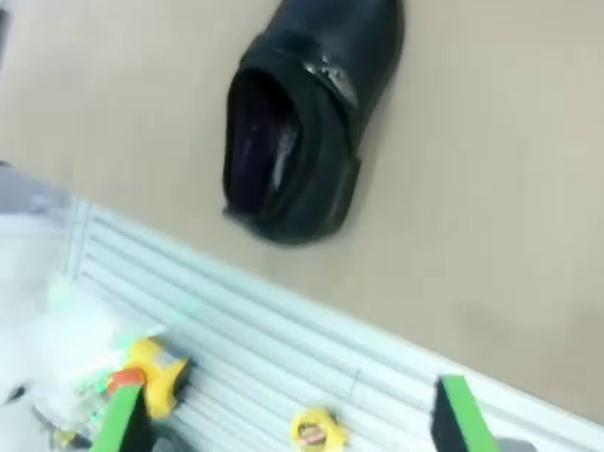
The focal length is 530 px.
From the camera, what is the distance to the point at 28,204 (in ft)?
7.51

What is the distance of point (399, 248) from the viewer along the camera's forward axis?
1.281ft

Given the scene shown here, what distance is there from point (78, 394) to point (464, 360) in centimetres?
54.8

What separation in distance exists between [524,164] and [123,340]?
1.988 ft

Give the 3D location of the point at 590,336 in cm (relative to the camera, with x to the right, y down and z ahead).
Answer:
(19.8, 7.4, 32.1)

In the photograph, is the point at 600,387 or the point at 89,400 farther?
the point at 89,400

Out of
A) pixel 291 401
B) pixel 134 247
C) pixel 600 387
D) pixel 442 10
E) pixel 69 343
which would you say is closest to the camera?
pixel 600 387

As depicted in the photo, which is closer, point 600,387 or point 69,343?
point 600,387

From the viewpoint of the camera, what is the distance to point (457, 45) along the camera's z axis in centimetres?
36.2

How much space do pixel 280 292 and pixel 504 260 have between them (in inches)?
12.11

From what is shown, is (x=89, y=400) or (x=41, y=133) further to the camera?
(x=89, y=400)

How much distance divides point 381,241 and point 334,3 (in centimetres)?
17.8

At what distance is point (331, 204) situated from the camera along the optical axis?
0.37 m

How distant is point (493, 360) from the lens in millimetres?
356

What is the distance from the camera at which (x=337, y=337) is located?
57.0cm

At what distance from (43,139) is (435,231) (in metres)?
0.49

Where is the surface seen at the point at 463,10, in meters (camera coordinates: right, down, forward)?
(0.120, -0.159, 0.358)

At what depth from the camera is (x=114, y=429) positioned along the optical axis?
0.381 feet

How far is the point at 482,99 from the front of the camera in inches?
13.99

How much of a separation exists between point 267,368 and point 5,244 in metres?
1.50

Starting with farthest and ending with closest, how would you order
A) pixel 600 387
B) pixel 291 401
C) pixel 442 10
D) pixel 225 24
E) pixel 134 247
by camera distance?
pixel 134 247, pixel 291 401, pixel 225 24, pixel 442 10, pixel 600 387

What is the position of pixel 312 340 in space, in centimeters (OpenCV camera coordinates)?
(1.3, 12.9, 58.6)

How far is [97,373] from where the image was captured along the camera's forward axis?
2.228 ft
